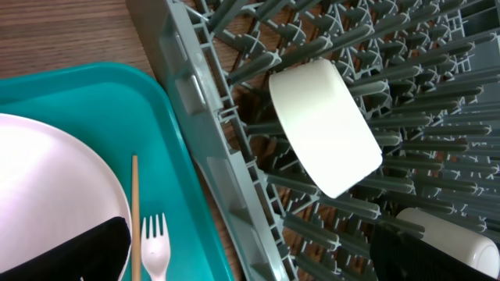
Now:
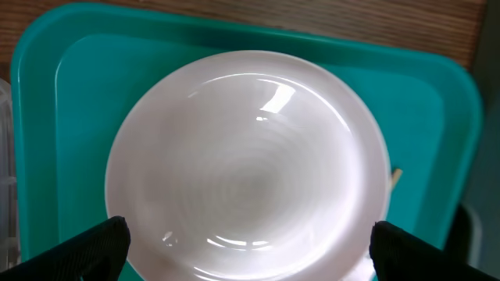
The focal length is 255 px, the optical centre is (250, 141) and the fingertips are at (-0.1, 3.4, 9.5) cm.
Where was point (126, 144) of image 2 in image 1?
out of view
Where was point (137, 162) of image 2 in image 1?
out of view
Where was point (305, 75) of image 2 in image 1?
out of view
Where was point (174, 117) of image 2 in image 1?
out of view
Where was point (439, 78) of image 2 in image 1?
[120, 77]
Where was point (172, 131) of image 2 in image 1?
out of view
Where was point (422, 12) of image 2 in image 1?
[81, 35]
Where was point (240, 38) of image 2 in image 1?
out of view
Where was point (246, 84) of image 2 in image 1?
out of view
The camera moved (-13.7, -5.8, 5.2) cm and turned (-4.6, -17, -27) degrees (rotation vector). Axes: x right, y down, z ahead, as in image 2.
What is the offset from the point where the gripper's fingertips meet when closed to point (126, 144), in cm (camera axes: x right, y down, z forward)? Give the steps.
Same point in image 1: out of view, so can't triangulate
Depth ≈ 15.6 cm
Right of the camera = (x - centre x) * depth / focal length = (126 - 250) * 15.6 / 255 = -7.6 cm
Down from the camera = (y - centre y) * depth / focal length = (144 - 141) * 15.6 / 255 = 0.2 cm
Offset = (right, down, depth) - fingertips = (-7.6, 0.2, 15.6) - (-0.1, 3.4, 9.5) = (-7.5, -3.2, 6.1) cm
Between the fingers? no
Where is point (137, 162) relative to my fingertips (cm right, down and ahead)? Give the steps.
Same point in image 1: out of view, so can't triangulate
Depth ≈ 16.2 cm
Right of the camera = (x - centre x) * depth / focal length = (137 - 250) * 16.2 / 255 = -7.2 cm
Down from the camera = (y - centre y) * depth / focal length = (162 - 141) * 16.2 / 255 = 1.3 cm
Offset = (right, down, depth) - fingertips = (-7.2, 1.3, 16.2) - (-0.1, 3.4, 9.5) = (-7.1, -2.1, 6.7) cm
Between the fingers? no
